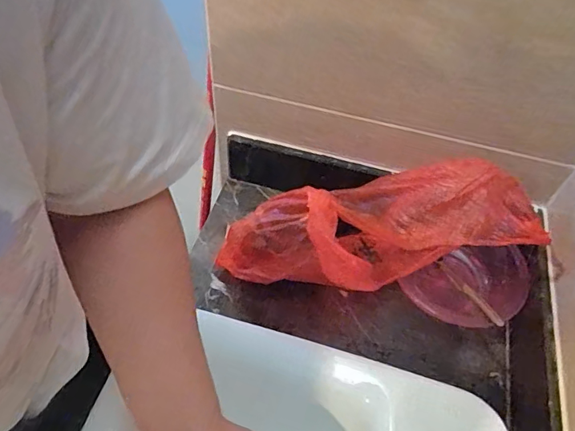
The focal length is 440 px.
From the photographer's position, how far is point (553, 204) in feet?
2.18

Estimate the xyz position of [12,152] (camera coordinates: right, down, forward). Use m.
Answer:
(-0.114, -0.026, 0.185)

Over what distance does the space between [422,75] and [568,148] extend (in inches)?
8.68

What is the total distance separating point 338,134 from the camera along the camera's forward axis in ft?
2.22

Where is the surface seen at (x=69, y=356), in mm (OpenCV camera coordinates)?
(-215, 139, 438)

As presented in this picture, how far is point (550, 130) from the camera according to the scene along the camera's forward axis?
1.913 ft

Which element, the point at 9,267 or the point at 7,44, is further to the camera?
the point at 9,267

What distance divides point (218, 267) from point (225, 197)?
144 millimetres

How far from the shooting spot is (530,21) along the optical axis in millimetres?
490

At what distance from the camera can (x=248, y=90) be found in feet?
2.15

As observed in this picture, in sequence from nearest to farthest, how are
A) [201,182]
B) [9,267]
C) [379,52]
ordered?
[9,267], [379,52], [201,182]

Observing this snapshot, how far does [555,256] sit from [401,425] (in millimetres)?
316

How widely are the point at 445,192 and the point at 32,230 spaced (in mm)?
491

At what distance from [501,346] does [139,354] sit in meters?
0.52

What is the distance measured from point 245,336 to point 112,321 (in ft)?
0.71

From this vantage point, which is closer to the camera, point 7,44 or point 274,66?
point 7,44

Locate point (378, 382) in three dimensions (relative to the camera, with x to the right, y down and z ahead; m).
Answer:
(0.104, 0.192, 0.509)

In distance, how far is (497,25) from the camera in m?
0.50

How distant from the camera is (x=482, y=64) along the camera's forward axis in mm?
543

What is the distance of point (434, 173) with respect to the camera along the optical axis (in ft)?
1.92

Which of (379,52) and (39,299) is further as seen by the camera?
(379,52)

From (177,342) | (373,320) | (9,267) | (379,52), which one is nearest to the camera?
(9,267)

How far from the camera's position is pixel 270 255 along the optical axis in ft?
1.93
